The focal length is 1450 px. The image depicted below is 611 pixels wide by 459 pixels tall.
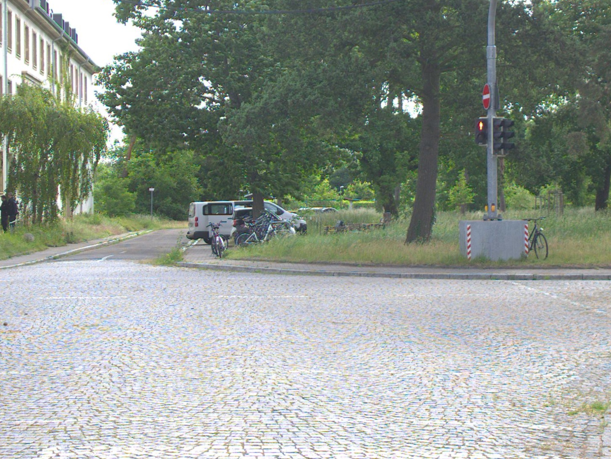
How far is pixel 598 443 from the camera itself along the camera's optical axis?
9.85m

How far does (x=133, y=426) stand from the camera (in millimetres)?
10087

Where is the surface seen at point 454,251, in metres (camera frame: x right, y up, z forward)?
(4.09, -0.59, 40.04)

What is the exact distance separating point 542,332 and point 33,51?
5968 centimetres

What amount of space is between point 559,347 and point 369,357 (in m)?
2.47

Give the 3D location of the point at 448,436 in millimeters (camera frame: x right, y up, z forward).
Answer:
(971, -1396, 9892)

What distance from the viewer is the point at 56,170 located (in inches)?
2520

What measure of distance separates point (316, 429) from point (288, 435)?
0.30 metres

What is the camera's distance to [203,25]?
51712 mm

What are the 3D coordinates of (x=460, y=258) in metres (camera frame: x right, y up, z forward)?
(3.64, -0.69, 34.19)

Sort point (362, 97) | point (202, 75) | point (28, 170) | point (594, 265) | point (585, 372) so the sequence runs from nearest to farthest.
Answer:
point (585, 372)
point (594, 265)
point (362, 97)
point (202, 75)
point (28, 170)

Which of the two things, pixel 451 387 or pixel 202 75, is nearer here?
pixel 451 387

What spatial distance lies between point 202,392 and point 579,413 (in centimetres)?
302

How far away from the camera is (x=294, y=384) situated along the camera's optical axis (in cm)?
1250

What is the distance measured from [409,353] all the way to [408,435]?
5.29 metres

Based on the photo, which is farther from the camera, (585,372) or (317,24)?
(317,24)

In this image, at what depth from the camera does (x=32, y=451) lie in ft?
30.1

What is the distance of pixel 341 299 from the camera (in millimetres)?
23700

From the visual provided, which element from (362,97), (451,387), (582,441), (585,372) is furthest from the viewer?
(362,97)

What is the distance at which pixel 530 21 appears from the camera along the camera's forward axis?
36.5 meters

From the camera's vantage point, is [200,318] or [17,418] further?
[200,318]

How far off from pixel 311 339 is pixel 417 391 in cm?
447

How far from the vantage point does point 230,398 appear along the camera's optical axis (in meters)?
11.6
